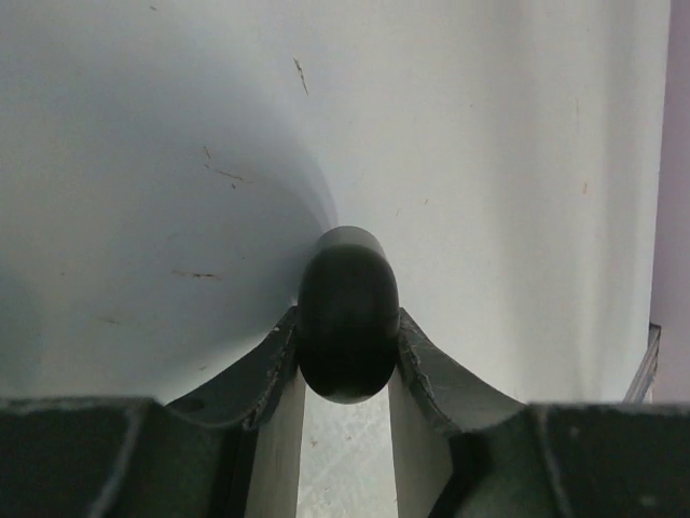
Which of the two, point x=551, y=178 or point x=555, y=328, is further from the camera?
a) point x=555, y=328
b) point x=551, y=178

a)

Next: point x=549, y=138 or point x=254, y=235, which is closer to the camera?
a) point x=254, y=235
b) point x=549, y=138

a)

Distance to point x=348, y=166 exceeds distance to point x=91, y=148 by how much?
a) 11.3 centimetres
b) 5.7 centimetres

b)

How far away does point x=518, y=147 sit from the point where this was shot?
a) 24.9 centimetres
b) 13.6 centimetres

a)

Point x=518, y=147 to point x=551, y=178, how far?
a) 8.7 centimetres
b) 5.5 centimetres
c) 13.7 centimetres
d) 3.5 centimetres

b)

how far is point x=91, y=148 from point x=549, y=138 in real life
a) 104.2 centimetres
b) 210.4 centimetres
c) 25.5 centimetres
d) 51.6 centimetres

c)

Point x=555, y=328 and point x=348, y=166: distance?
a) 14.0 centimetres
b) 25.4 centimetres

b)

